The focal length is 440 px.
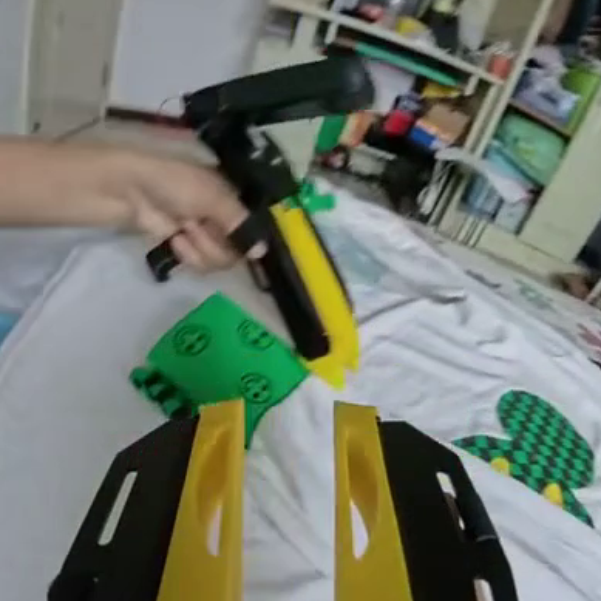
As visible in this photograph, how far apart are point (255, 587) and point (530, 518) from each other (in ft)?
1.389

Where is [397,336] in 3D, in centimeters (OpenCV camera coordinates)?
(18.9, 6.4, 83.7)

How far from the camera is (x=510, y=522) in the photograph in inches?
20.04

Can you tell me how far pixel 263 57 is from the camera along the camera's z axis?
12.600 ft

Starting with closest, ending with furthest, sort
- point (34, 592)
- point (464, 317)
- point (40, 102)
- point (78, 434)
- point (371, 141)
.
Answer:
point (34, 592)
point (78, 434)
point (464, 317)
point (40, 102)
point (371, 141)

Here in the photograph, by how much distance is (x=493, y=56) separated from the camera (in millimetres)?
3674

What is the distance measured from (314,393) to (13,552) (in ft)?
1.413

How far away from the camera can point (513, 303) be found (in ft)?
4.267

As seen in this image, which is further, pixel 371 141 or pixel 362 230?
pixel 371 141

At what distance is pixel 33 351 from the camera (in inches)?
21.87

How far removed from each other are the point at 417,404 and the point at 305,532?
1.039 ft

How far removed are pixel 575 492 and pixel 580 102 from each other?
176.06 inches

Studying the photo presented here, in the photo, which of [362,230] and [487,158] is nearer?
[362,230]

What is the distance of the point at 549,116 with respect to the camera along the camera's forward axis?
12.493ft

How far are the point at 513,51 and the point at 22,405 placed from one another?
181.60 inches

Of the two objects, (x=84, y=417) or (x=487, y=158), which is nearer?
(x=84, y=417)

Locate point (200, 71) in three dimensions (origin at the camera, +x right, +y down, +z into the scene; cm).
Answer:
(-108.0, -263.8, 468.5)

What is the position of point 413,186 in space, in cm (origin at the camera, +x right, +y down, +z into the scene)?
(109.0, -114.5, 424.5)

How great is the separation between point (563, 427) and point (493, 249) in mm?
4067

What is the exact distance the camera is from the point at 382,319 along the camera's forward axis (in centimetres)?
86.7

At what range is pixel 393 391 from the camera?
0.680 metres

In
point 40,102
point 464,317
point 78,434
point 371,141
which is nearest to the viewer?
point 78,434

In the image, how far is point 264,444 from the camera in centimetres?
51.6
